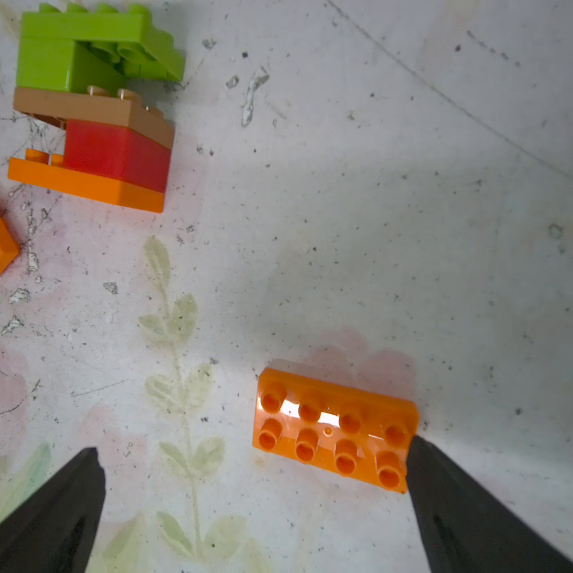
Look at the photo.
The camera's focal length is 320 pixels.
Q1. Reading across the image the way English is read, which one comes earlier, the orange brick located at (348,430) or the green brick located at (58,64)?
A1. The green brick.

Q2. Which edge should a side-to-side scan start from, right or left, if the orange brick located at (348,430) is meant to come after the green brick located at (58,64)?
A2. Left.

